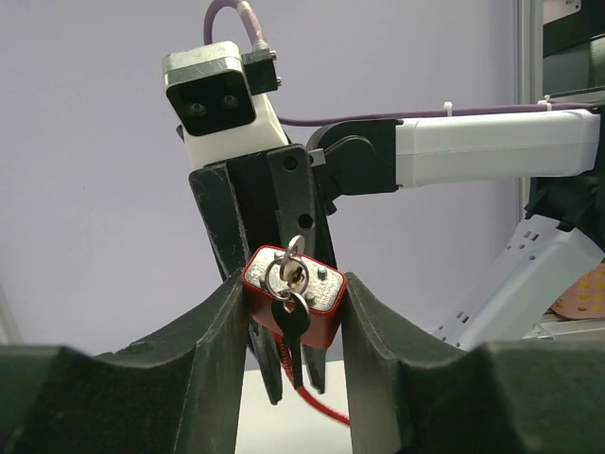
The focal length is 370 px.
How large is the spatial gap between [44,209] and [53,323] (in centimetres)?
23.7

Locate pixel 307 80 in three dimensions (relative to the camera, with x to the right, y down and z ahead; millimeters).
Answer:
(4, -248, 600)

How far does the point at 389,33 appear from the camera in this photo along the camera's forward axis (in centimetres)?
58.0

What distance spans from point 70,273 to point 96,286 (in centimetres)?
5.6

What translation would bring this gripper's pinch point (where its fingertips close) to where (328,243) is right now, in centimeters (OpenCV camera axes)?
(1.8, -1.2, 6.9)

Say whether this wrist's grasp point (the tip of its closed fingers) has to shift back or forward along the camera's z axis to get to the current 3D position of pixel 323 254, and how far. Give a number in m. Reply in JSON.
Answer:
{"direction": "forward", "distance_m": 0.069}

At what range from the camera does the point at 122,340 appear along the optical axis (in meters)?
0.744

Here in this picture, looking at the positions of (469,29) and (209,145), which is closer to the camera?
(209,145)

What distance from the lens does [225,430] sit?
89 mm

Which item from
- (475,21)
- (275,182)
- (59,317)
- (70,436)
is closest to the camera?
(70,436)

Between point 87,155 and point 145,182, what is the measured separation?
112mm

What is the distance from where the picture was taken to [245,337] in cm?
11.9

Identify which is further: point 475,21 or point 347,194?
point 475,21

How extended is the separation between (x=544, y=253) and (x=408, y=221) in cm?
34.1

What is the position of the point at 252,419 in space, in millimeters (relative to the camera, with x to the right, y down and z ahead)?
(-80, 288, 563)

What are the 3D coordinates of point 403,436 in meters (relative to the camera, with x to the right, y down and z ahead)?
(0.016, 0.034, 0.061)

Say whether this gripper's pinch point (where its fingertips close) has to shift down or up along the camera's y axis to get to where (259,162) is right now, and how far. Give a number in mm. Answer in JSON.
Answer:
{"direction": "up", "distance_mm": 57}

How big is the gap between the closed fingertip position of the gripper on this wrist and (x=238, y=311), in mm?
42

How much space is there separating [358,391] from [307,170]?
0.418ft

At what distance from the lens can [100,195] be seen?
673 mm

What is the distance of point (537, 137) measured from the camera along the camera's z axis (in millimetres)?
303

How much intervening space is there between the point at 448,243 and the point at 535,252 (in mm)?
344

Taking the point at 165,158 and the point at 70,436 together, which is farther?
the point at 165,158

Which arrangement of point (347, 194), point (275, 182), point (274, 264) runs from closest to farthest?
1. point (274, 264)
2. point (275, 182)
3. point (347, 194)

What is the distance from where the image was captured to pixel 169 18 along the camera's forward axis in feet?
1.948

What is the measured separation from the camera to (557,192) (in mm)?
346

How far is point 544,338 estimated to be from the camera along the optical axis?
622 mm
